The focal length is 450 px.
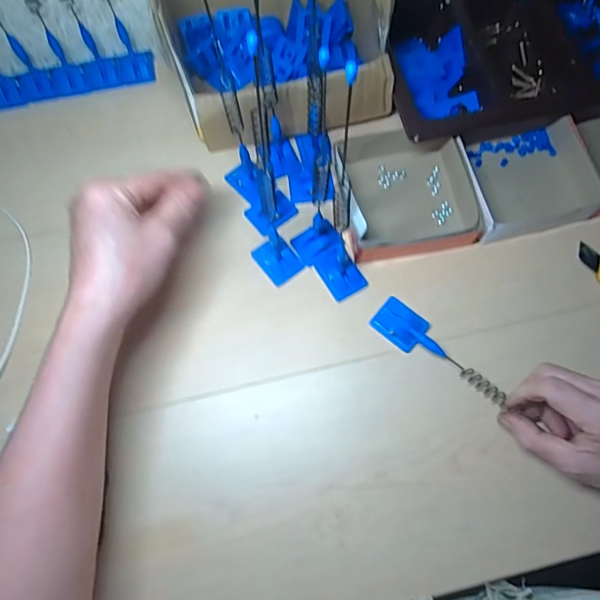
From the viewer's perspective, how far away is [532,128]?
18.55 inches

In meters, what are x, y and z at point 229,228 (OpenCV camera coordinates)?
(-0.068, -0.069, 0.442)

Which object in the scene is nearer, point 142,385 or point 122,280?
point 122,280

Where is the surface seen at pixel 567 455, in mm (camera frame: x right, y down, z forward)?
(203, 119, 328)

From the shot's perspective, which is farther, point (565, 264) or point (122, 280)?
point (565, 264)

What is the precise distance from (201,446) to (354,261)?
214 millimetres

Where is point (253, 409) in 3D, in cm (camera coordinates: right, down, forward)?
(-3.9, 9.5, 38.4)

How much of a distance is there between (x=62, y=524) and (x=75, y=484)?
0.074 ft

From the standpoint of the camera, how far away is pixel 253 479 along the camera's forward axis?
1.213ft

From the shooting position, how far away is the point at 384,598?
1.119 feet

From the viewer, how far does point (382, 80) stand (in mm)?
429

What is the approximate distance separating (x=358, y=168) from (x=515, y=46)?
24.2cm

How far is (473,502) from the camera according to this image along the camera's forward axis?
1.200 feet

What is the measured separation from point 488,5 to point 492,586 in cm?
58.5

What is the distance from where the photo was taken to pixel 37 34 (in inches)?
19.31

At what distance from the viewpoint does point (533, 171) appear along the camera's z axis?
460 mm

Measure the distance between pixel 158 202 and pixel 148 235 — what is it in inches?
1.45

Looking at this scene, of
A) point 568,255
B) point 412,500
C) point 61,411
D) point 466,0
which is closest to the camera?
point 61,411

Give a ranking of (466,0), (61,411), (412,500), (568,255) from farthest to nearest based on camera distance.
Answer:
(466,0) > (568,255) > (412,500) > (61,411)

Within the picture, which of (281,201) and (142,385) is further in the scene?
(281,201)

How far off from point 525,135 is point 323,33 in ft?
0.772

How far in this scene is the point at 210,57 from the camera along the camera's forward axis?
47.0cm

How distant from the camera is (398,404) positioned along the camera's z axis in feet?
1.274
